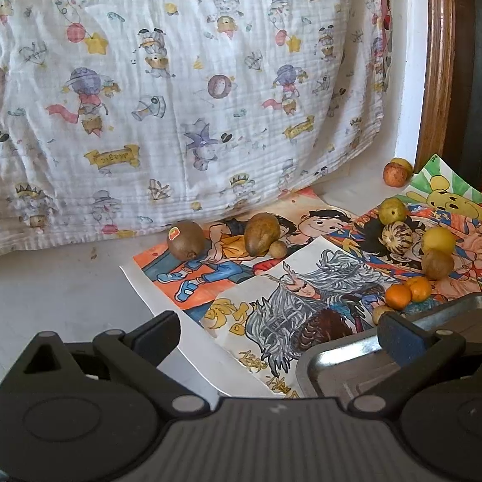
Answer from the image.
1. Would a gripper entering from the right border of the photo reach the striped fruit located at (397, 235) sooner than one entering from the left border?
yes
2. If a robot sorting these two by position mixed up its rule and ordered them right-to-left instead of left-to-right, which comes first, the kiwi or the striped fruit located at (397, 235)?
the striped fruit
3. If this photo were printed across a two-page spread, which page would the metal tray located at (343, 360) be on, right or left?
right
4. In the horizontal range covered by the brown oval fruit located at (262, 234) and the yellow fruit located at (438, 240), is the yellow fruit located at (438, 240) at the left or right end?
right
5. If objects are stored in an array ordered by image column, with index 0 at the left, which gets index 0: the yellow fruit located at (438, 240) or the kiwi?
the kiwi
